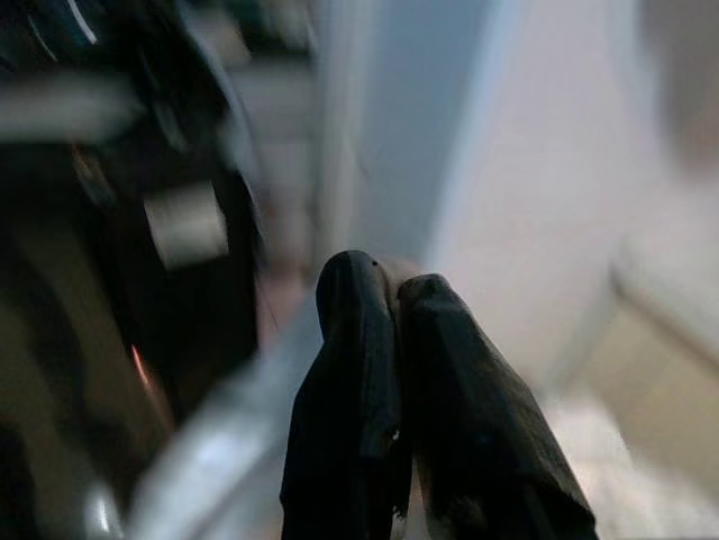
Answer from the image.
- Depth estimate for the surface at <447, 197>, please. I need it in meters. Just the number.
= 0.291
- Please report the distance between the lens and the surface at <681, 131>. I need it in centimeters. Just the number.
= 31.5
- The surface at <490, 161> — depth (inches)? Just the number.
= 10.3
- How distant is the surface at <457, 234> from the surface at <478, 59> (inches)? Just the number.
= 4.1
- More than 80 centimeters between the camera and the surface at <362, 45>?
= No.
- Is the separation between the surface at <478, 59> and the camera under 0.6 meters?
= Yes.
